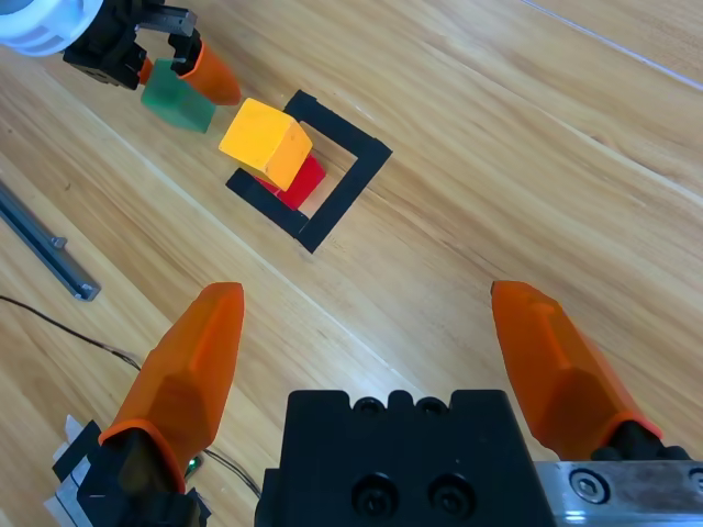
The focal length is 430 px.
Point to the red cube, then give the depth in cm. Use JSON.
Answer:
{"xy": [299, 181], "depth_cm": 32.2}

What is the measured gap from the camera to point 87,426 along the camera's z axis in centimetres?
36.4

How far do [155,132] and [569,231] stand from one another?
360 millimetres

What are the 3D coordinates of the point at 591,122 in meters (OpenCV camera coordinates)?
(0.172, -0.108, 0.306)

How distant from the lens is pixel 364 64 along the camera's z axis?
13.97 inches

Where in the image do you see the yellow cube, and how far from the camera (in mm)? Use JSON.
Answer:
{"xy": [264, 143], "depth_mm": 273}

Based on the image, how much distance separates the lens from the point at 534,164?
311 mm

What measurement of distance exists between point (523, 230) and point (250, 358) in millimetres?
227

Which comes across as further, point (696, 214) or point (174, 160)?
point (174, 160)

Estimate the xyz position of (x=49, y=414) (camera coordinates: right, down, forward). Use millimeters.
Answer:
(-266, 125, 375)

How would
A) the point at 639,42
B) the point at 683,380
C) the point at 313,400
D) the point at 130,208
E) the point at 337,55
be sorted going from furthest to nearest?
the point at 130,208
the point at 337,55
the point at 639,42
the point at 683,380
the point at 313,400

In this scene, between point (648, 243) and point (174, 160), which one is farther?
point (174, 160)

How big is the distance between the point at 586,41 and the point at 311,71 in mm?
214

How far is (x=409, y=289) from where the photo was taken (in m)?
0.319

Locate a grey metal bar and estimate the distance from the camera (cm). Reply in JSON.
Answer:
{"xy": [44, 247], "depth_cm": 38.5}

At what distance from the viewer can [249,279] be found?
35.0 cm

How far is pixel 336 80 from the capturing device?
0.358 m

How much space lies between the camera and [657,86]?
0.298 meters

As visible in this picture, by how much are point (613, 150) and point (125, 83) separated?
1.117 ft

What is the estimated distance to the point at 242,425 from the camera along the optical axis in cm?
33.3
